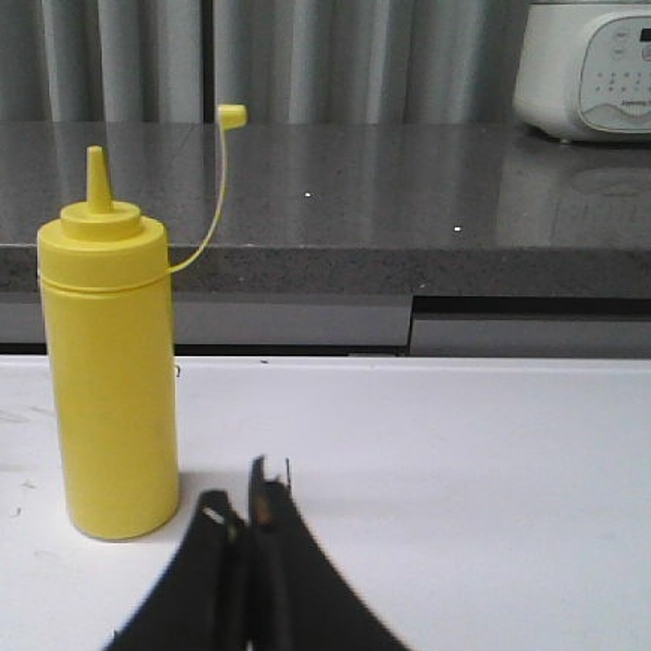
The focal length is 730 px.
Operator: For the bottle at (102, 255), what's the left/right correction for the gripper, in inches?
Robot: Left 2.5 in.
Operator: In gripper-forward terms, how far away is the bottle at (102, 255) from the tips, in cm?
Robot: 22.3 cm.
